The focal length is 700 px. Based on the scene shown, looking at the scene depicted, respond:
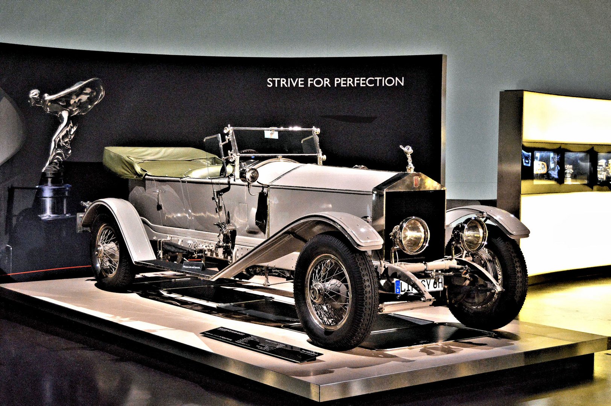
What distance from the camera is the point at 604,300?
22.8ft

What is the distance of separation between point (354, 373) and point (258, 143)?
2.65 m

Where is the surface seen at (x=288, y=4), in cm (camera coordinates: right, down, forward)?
(-21, -243, 852)

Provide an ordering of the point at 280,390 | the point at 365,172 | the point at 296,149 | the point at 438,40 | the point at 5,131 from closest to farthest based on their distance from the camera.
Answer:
the point at 280,390 < the point at 365,172 < the point at 296,149 < the point at 5,131 < the point at 438,40

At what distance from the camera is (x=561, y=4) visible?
27.6ft

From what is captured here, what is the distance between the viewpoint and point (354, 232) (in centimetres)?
399

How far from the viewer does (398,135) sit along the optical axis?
742cm

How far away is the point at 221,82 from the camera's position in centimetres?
778

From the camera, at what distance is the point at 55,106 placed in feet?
24.1

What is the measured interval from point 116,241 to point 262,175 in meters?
1.81

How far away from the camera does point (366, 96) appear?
7.52 meters

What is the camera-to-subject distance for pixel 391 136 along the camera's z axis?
7434mm

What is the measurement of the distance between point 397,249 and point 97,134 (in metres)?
4.29

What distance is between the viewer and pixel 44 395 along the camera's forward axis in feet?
12.6

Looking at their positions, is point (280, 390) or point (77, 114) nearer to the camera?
point (280, 390)

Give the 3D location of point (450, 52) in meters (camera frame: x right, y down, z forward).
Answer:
(1.74, -1.80, 8.31)

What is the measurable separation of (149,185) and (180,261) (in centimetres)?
83

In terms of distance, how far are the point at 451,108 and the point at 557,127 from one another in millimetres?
1215

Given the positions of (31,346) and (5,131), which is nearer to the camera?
(31,346)

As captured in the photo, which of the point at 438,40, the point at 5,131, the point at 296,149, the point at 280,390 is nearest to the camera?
the point at 280,390

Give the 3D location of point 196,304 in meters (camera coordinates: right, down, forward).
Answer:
(-0.90, 0.84, 5.77)

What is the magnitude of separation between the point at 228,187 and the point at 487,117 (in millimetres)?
3845

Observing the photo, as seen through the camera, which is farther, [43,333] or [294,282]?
[43,333]
